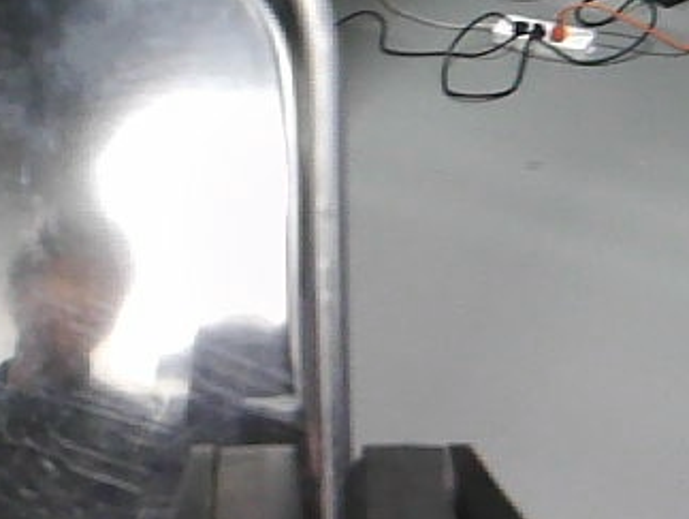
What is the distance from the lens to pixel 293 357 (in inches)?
6.98

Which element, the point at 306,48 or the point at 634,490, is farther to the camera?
the point at 634,490

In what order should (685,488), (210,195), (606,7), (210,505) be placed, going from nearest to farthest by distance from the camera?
1. (210,505)
2. (210,195)
3. (685,488)
4. (606,7)

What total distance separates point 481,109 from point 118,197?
1883mm

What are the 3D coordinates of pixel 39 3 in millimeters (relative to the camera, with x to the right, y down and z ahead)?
(-58, -49, 199)

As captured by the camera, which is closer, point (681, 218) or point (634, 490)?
point (634, 490)

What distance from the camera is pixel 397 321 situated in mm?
1649

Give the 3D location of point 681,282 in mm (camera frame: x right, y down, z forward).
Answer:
(519, 36, 1652)

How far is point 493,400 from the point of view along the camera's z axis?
152.0 centimetres

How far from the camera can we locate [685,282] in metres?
1.65

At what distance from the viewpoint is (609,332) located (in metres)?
1.59

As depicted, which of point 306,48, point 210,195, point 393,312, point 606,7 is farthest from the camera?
point 606,7

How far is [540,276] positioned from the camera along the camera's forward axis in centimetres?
169.3

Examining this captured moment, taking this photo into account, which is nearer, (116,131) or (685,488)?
(116,131)

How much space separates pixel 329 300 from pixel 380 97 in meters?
1.98

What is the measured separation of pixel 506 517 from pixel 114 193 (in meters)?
0.11

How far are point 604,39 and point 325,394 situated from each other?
2.14 metres

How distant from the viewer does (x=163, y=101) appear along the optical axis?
0.19 metres

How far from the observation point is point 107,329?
0.631ft

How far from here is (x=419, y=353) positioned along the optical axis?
5.240 feet

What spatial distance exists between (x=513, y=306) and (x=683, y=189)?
398 mm

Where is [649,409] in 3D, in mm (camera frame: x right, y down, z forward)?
(421, 206, 1483)

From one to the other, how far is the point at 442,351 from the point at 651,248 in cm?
39.5
